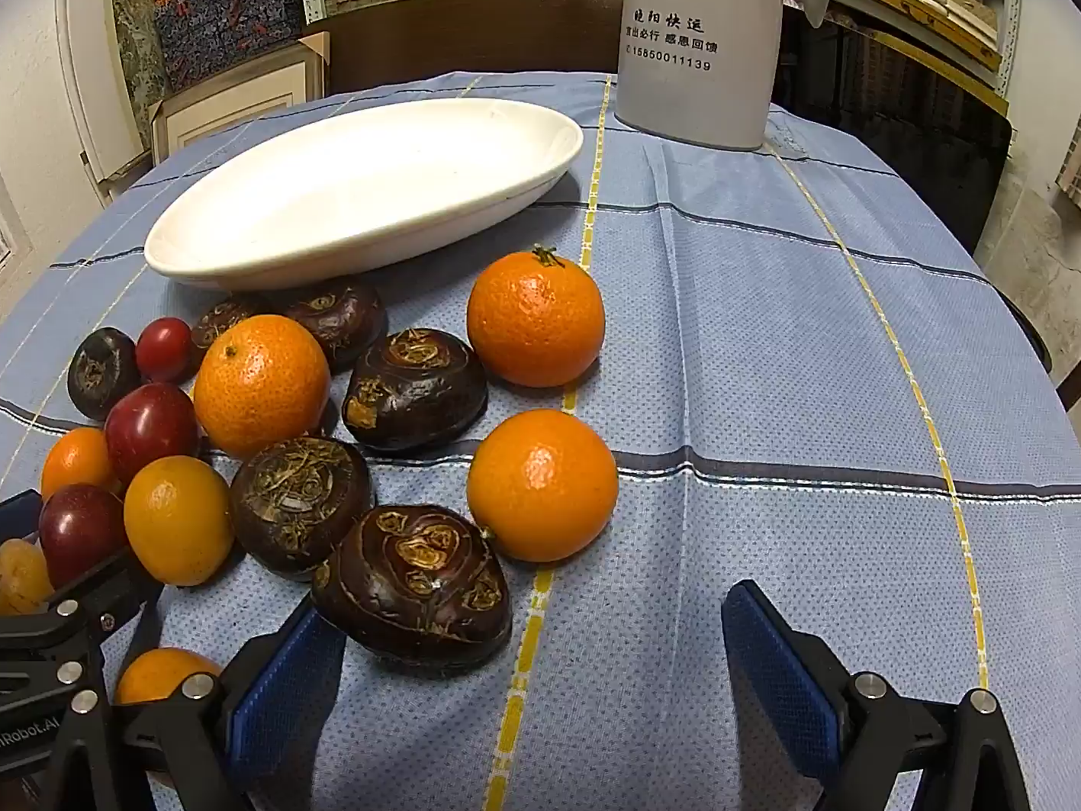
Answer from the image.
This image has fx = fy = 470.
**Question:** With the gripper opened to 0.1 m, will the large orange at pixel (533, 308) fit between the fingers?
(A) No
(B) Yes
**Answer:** B

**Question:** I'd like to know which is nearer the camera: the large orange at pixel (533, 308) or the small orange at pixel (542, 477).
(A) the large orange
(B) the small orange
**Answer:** B

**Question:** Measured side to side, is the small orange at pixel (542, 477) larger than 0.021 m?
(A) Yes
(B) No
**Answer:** A

